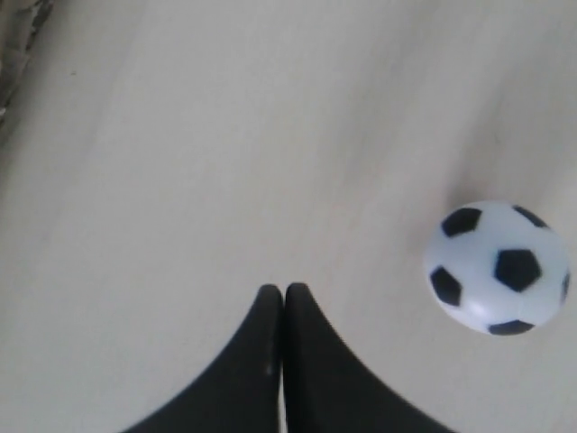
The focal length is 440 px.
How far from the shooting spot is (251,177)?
14.0 centimetres

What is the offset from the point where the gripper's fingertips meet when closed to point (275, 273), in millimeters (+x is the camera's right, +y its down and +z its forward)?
(-3, -7, 26)

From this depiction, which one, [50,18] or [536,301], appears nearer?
[536,301]

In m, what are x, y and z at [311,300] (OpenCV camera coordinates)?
(0.006, 0.024, 0.105)

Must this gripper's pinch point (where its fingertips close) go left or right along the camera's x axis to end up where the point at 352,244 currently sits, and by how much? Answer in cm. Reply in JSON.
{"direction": "right", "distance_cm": 2.2}

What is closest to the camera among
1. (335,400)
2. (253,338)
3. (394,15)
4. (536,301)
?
(335,400)

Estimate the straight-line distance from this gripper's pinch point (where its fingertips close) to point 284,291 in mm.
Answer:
19

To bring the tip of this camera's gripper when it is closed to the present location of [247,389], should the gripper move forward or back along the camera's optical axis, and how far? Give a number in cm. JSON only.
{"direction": "back", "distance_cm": 5.0}

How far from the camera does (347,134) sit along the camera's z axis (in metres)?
0.137

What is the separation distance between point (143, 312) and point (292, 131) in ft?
0.257

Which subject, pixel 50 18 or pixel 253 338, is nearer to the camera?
pixel 253 338

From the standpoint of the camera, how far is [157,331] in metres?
0.151

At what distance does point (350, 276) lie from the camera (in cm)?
14.5

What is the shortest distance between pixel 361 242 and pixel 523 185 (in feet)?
0.171

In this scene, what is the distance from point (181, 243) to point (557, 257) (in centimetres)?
10.7

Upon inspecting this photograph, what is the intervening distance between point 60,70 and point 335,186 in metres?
0.091

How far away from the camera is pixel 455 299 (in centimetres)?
11.5

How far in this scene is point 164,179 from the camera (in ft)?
0.464

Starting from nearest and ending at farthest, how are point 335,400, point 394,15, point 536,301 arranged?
1. point 335,400
2. point 536,301
3. point 394,15

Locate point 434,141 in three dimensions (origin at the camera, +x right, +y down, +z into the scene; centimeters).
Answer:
(4.5, -1.8, 13.6)

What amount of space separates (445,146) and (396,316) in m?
0.057

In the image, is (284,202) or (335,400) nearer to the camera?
(335,400)

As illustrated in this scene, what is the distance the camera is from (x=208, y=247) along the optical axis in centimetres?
14.5

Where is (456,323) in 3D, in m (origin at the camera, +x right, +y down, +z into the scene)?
(0.055, 0.041, 0.146)

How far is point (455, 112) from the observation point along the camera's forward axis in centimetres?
13.4

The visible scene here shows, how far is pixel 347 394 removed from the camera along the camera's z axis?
69 millimetres

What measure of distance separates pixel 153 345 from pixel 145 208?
48 millimetres
